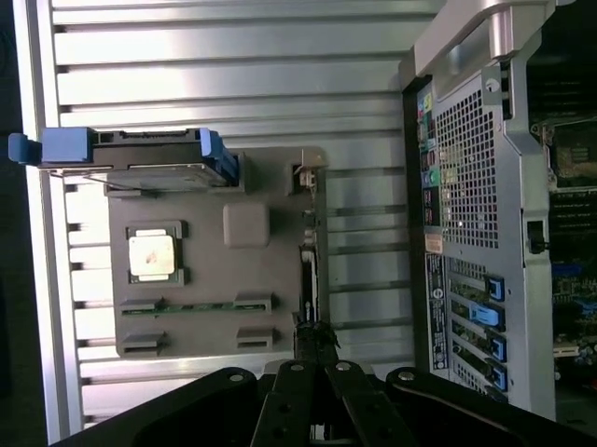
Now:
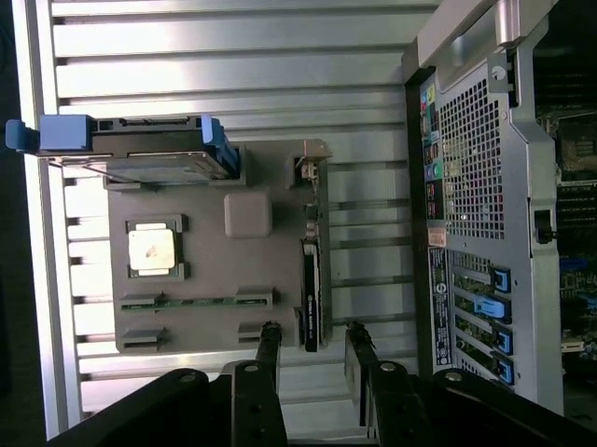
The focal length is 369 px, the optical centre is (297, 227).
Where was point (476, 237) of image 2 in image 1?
[471, 246]
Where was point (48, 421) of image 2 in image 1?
[50, 424]
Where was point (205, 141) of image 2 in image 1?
[204, 153]
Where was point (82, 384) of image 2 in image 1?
[83, 387]
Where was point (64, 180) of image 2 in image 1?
[65, 186]
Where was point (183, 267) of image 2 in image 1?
[183, 273]
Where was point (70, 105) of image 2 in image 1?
[71, 112]
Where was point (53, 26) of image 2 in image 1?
[54, 34]
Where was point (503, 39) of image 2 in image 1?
[497, 53]
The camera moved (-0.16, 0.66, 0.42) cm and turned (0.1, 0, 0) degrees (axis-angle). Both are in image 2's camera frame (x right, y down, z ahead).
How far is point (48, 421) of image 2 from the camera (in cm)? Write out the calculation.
Same point in image 1: (50, 424)
Lens distortion: small
Corrected for the turn = (50, 424) rotated by (-0.1, 0, 0) degrees = (50, 425)
Disparity in y = 425 − 421 = 4 px, too small to triangulate
Estimated depth ≈ 37.5 cm
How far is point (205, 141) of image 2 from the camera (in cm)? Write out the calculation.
Same point in image 1: (204, 153)
Lens distortion: small
Corrected for the turn = (204, 153) rotated by (-0.1, 0, 0) degrees = (204, 154)
Disparity in y = 154 − 141 = 13 px
Pixels from centre = 154 − 227 = -73 px
Depth = (focal length × move down − pixels from centre × move ahead) ÷ disparity = (369 × 0.66 − (-73) × 0.42) ÷ 13 = (243.54 − (-30.66)) ÷ 13 = 274.2 ÷ 13 = 21.1 cm
